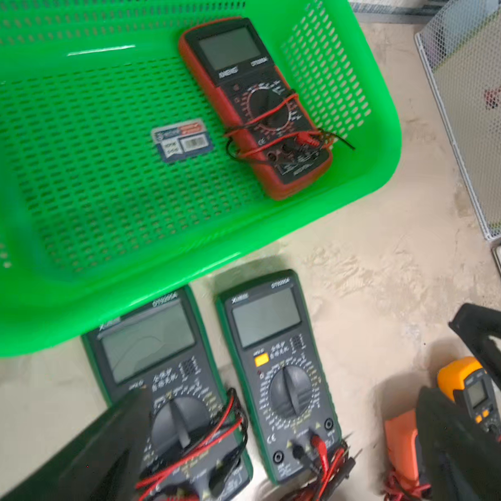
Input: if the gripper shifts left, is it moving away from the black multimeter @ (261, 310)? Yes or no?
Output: no
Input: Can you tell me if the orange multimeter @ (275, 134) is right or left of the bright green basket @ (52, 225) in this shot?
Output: right
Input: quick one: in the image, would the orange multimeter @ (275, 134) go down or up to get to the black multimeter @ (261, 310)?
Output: down
